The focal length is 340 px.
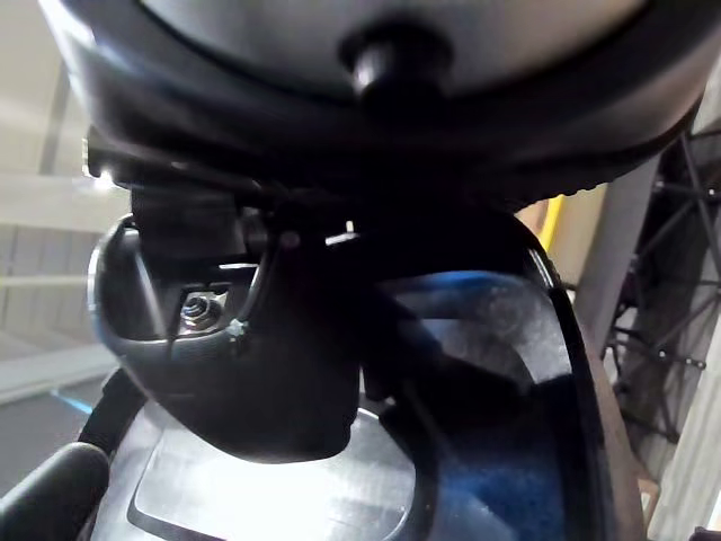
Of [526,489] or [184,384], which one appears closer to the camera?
[184,384]

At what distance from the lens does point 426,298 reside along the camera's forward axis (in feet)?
0.307

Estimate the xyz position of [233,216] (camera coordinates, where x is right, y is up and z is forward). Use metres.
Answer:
(-0.026, 0.011, 0.066)

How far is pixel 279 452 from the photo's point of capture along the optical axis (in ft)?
0.244

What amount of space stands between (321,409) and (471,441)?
5.0 cm

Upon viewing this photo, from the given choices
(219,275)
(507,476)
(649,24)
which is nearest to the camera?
(649,24)

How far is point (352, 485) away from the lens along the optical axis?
0.307 ft

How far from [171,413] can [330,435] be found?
0.034 m

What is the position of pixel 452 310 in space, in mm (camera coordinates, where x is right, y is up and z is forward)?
(23, -10, 93)

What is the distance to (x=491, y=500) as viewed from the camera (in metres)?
0.091

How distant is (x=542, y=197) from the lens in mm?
69

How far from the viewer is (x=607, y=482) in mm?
67

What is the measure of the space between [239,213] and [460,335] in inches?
2.56

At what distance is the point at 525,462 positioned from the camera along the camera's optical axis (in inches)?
3.51

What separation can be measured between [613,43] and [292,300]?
0.221 feet

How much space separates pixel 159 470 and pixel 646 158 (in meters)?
0.145

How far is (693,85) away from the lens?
5.2cm

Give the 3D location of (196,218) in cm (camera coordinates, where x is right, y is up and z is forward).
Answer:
(-3.2, 1.1, 6.3)

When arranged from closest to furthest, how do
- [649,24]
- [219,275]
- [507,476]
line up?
1. [649,24]
2. [219,275]
3. [507,476]

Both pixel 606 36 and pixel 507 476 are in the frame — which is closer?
pixel 606 36

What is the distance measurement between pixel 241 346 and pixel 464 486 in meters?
0.076

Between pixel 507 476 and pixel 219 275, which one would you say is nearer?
pixel 219 275

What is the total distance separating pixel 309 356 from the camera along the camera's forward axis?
0.242 ft
